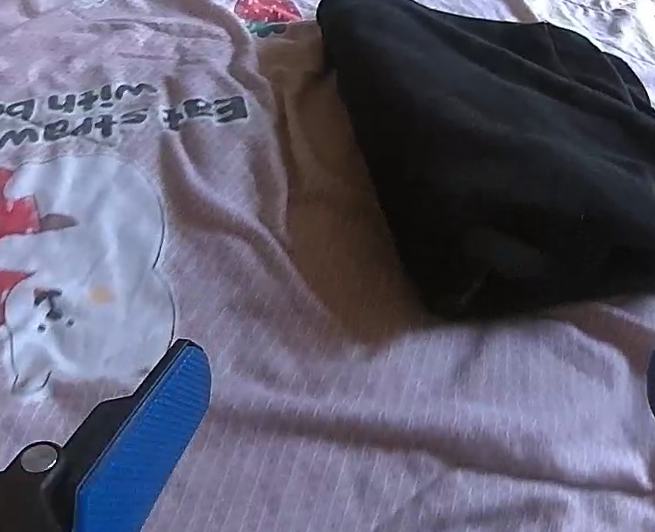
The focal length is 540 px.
the black garment at (532, 159) range from camera	21 centimeters
d(the lilac strawberry-print bedspread at (76, 80), the black garment at (532, 159))	27 centimeters
the lilac strawberry-print bedspread at (76, 80) depth estimate	30 centimeters
the point at (323, 94) minus the point at (591, 285) depth	9 centimeters
